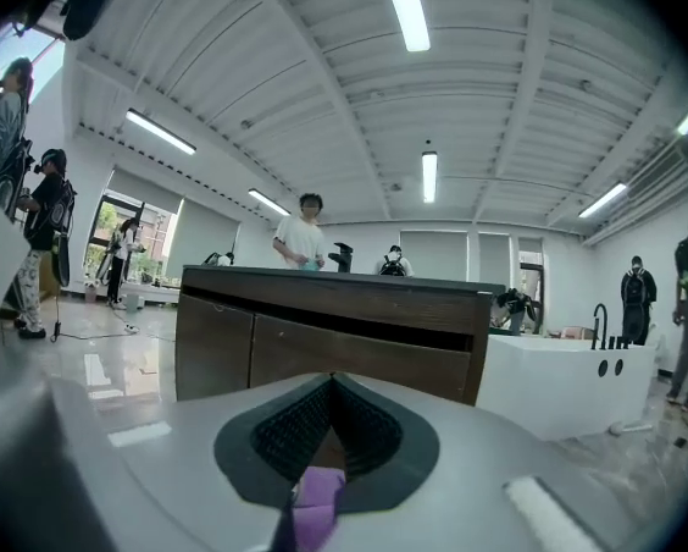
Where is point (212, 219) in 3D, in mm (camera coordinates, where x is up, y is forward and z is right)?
(1518, 4104, -3396)

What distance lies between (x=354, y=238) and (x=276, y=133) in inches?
117.39

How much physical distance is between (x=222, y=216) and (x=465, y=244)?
607.9cm

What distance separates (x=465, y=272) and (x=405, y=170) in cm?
248.4

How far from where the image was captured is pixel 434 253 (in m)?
3.985

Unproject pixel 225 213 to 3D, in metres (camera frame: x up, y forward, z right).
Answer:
(1.710, 4.285, -3.145)

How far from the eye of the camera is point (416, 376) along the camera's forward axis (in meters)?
0.219

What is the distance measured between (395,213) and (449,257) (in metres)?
1.577

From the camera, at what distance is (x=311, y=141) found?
240.2 centimetres

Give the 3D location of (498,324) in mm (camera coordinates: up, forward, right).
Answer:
(-998, 3303, 3333)

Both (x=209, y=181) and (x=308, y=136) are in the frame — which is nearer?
(x=308, y=136)

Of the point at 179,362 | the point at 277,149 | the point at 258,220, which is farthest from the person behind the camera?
the point at 258,220

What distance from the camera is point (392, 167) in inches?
110.86

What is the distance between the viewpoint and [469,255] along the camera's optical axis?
12.132 feet

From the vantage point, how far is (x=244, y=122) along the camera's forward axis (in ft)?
6.506

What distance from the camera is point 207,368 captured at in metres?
0.378

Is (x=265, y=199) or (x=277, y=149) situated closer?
(x=277, y=149)

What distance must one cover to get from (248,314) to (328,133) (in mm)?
2821

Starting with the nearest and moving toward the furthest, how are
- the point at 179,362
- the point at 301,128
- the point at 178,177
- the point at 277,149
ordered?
1. the point at 179,362
2. the point at 301,128
3. the point at 277,149
4. the point at 178,177

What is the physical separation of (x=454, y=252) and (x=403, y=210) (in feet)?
4.903

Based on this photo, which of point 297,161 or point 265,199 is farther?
point 265,199

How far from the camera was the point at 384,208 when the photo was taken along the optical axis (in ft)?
12.502

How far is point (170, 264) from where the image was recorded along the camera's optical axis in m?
3.299
